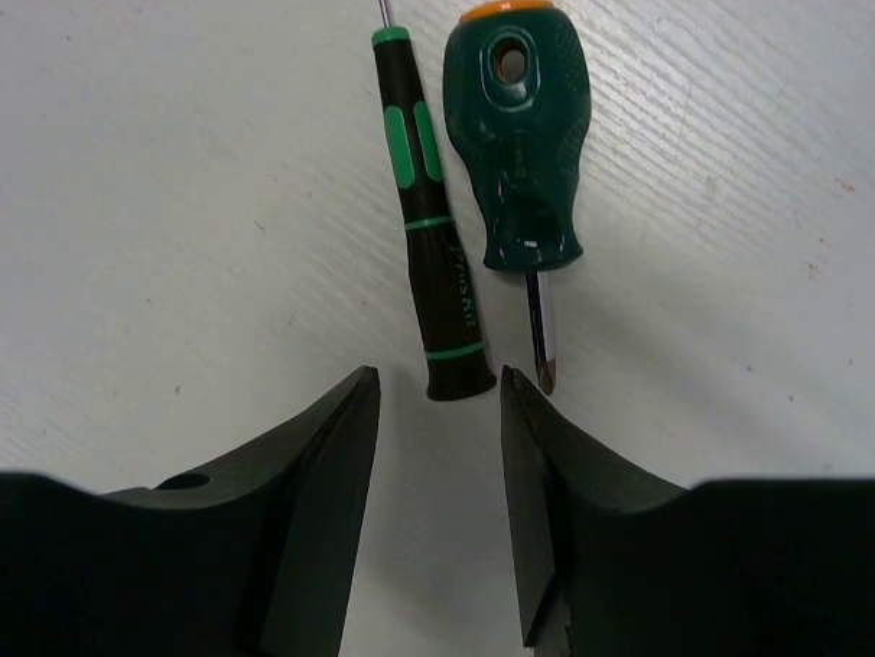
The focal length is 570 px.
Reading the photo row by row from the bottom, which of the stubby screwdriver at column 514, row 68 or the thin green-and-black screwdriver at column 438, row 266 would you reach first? The thin green-and-black screwdriver.
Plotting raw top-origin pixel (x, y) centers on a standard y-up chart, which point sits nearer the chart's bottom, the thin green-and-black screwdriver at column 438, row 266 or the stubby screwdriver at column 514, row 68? The stubby screwdriver.
